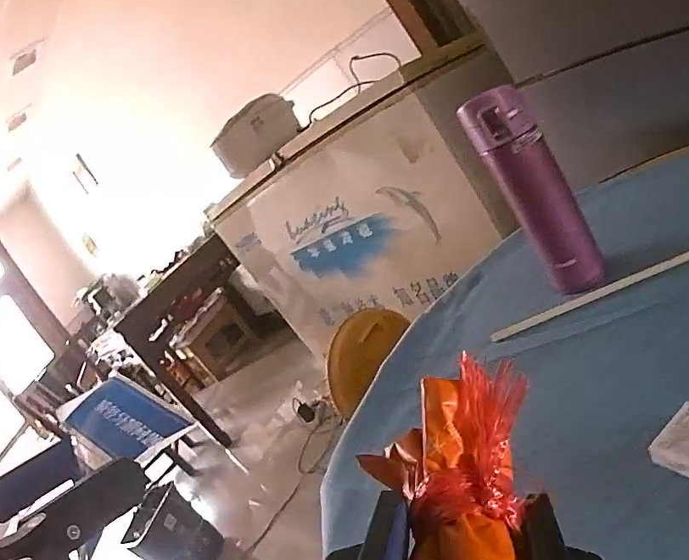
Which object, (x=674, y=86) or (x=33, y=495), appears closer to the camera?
(x=33, y=495)

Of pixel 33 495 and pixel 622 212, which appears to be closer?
pixel 33 495

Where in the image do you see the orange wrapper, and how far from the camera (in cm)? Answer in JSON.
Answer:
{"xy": [462, 534], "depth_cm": 8.8}

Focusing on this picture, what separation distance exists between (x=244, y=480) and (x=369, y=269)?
1052 mm

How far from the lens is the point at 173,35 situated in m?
2.432

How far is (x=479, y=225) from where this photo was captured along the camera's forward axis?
121.4 centimetres

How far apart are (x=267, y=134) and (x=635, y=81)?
1.154 metres

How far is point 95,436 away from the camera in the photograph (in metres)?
0.224

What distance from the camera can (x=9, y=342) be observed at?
4.447m

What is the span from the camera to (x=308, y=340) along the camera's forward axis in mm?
2007

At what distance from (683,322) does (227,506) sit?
188.6 cm

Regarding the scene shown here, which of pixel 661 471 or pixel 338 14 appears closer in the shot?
pixel 661 471

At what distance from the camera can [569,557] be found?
0.247ft

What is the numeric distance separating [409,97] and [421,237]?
15.17 inches

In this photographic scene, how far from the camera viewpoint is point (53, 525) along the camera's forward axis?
14.0cm

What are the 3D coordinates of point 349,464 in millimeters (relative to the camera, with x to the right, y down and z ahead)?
(1, 184, 498)

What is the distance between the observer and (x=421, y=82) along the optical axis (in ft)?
3.668

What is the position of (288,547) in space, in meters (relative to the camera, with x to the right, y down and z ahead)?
(-0.199, 0.795, 1.421)
